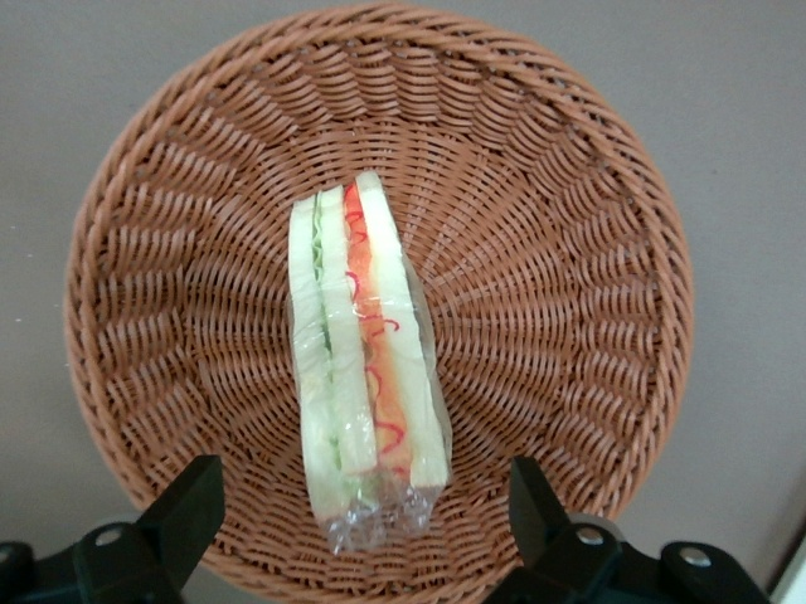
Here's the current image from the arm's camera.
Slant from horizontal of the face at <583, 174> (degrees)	67°
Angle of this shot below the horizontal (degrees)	82°
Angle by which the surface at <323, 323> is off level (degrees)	37°
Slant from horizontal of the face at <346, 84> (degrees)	60°
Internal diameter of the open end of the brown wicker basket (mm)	272 millimeters
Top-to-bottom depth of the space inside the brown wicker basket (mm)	47 millimeters
